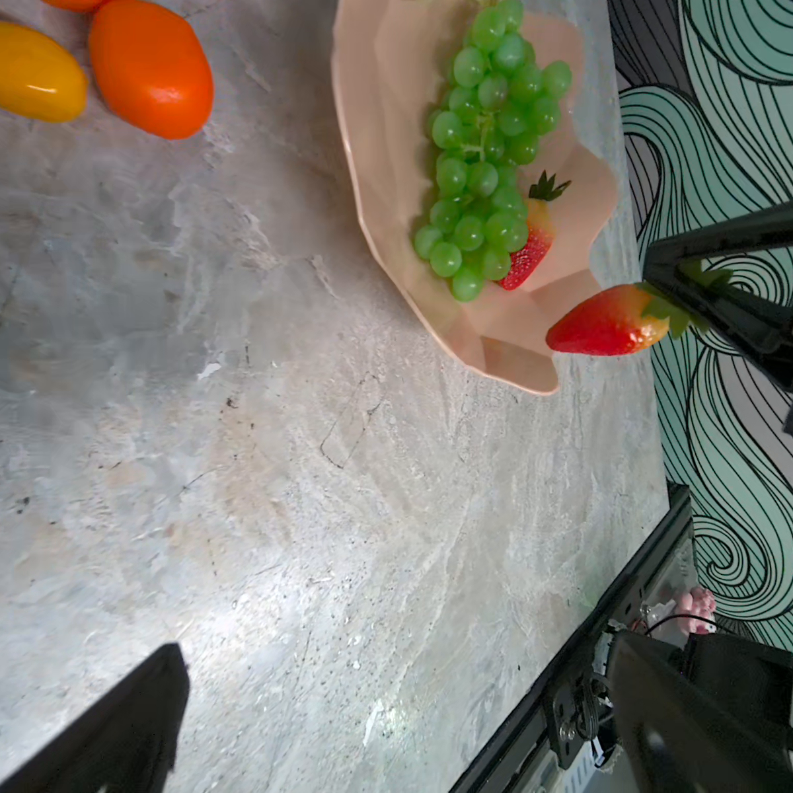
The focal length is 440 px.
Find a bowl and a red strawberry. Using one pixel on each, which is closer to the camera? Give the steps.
Bowl: pixel (399, 39), depth ≈ 24.8 cm
Red strawberry: pixel (606, 326), depth ≈ 21.6 cm
Compare the depths: 21.6 < 24.8
Answer: red strawberry
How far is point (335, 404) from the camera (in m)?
0.24
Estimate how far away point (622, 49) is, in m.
0.55
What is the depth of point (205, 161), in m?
0.20
